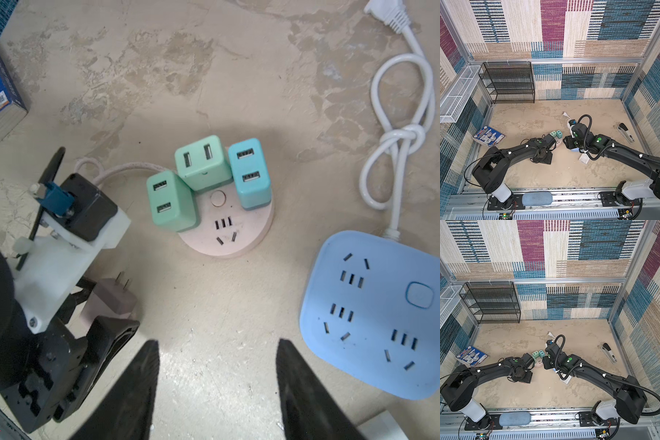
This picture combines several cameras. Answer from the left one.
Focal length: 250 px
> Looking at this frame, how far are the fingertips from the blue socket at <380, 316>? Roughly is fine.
roughly 15 centimetres
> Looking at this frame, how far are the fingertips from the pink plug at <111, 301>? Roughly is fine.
roughly 19 centimetres
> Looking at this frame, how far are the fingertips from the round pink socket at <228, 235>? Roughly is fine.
roughly 14 centimetres
